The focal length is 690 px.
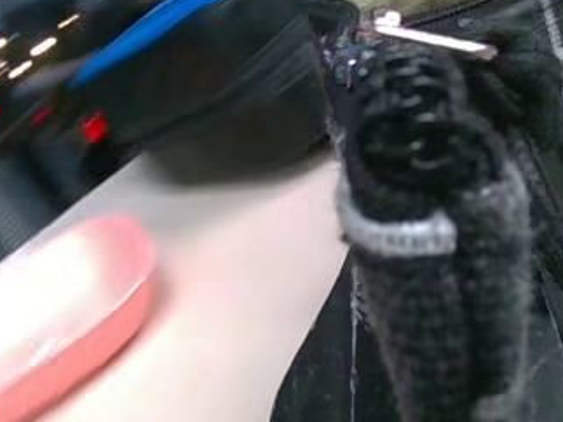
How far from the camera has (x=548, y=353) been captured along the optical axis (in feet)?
0.21

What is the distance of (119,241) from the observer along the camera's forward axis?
16.30 inches

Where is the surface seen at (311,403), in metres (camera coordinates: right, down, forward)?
(0.003, 0.019, 0.068)

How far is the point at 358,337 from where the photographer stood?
71 millimetres

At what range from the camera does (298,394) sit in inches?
2.72

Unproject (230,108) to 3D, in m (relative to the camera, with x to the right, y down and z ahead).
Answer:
(-0.029, -0.060, 0.414)

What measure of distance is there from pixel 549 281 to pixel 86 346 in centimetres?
29.1

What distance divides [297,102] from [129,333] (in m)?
0.16

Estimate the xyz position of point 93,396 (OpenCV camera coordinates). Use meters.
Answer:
(-0.089, 0.089, 0.342)

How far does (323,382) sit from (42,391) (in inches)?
11.53

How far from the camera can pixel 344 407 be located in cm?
6.5

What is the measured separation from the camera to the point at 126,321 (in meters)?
0.35

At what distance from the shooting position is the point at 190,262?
41.6 cm

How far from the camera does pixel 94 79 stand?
0.47 m

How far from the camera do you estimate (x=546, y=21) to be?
11.4 centimetres
